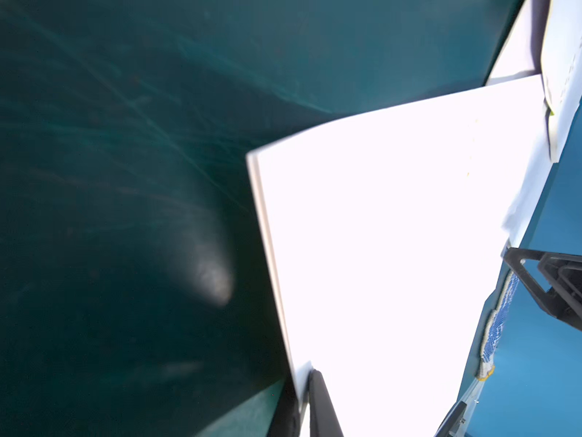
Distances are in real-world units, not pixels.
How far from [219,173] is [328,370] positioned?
0.09m

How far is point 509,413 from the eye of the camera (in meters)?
0.52

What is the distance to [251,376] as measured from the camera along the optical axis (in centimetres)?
8.8

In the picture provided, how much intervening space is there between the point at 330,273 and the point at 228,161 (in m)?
0.05

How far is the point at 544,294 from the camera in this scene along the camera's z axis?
0.23m

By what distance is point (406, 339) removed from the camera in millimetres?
153

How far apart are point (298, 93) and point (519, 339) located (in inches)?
27.91

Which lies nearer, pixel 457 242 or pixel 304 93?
pixel 304 93

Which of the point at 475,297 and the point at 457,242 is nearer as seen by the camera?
the point at 457,242

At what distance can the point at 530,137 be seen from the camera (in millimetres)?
207

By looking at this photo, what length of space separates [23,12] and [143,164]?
2.4 cm

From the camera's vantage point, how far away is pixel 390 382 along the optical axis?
155 millimetres

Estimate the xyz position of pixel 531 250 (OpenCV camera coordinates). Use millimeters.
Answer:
(247, 31, 233)

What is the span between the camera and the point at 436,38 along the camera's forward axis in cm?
9.9

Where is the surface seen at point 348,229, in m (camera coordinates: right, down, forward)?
(0.021, 0.004, 0.088)

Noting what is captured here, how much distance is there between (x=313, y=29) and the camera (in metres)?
0.07

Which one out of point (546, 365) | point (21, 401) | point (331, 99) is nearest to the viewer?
point (21, 401)

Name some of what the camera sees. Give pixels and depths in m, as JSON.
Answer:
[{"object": "bright page", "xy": [375, 227], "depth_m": 0.098}]
